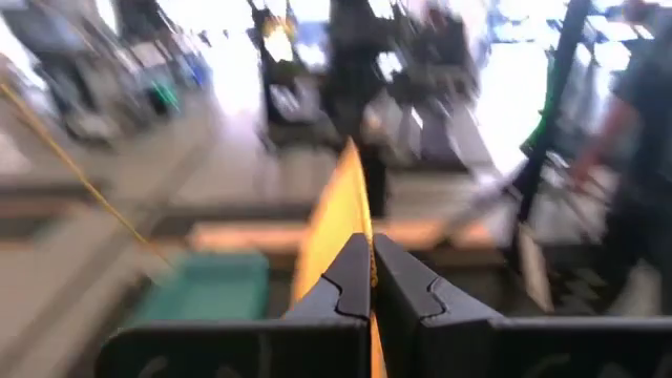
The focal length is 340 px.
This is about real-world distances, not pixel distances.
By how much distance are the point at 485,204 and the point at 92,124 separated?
3816 millimetres

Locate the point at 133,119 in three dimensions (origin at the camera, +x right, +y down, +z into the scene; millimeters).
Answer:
(-2156, -772, 3546)

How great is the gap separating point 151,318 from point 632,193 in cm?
96.7

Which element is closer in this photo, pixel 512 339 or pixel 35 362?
pixel 512 339

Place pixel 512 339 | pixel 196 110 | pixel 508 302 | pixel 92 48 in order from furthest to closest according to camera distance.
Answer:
pixel 196 110, pixel 92 48, pixel 508 302, pixel 512 339

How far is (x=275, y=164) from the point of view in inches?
108.88

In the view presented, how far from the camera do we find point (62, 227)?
2205 mm

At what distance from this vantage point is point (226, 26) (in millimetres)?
3670

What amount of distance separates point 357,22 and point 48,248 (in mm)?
2450

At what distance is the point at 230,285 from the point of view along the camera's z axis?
2.370 ft

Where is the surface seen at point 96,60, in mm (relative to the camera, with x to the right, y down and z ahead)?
(-2328, -1268, 3223)

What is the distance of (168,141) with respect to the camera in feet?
10.897

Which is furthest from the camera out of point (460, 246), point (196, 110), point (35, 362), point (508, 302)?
point (196, 110)

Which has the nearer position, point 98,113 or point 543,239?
point 543,239

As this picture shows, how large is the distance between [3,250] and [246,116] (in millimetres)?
2358

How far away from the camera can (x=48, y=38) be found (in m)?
2.981

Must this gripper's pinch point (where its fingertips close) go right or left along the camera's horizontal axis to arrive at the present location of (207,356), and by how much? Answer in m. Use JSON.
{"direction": "left", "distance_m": 0.024}

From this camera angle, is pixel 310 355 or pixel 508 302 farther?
pixel 508 302

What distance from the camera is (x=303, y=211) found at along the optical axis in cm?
215.0

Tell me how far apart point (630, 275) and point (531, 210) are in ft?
0.895

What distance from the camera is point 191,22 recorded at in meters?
3.519

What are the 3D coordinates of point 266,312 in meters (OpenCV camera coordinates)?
(-0.142, 0.235, 0.664)

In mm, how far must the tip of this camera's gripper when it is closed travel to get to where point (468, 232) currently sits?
781

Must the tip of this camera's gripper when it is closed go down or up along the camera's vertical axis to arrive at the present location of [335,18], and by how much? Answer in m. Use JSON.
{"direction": "up", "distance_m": 0.223}

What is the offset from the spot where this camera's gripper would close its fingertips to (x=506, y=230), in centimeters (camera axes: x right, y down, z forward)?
(36.0, 6.5, 63.7)

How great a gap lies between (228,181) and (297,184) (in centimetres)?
55.3

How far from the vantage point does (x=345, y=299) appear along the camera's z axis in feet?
0.213
